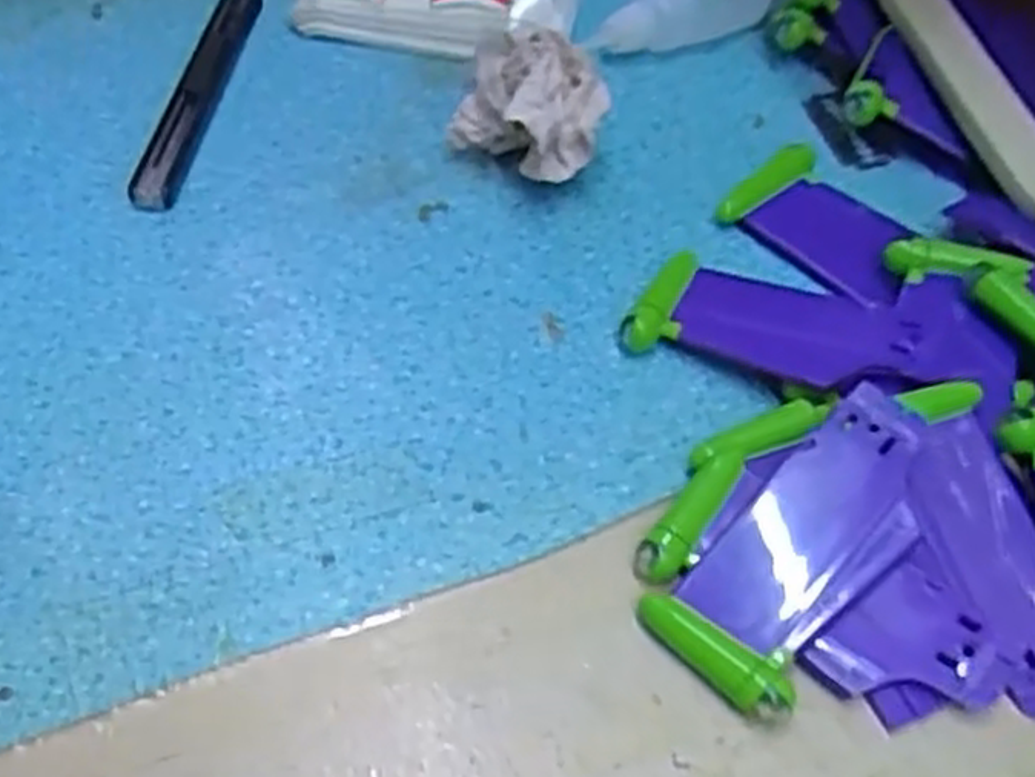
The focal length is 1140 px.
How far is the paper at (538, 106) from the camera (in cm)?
38.1
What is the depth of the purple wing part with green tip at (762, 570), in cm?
29.1
